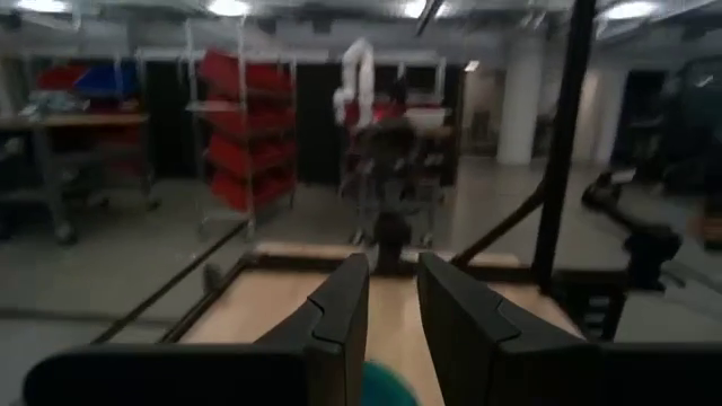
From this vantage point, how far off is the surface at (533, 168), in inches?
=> 230.3 inches from the camera.
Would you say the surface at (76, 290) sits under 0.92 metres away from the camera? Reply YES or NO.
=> NO
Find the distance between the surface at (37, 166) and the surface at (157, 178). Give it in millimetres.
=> Somewhere around 2072 millimetres.
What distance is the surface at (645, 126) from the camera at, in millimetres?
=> Roughly 4860 millimetres.
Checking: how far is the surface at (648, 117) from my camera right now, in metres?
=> I'd estimate 4.822 metres.
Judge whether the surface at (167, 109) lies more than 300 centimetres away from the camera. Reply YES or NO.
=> YES
